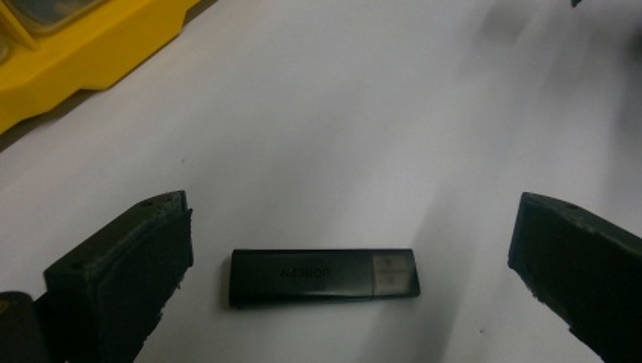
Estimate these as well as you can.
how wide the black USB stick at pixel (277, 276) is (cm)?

1.7 cm

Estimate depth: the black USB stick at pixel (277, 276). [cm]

It's 10.7 cm away.

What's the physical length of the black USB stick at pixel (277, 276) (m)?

My estimate is 0.062 m.

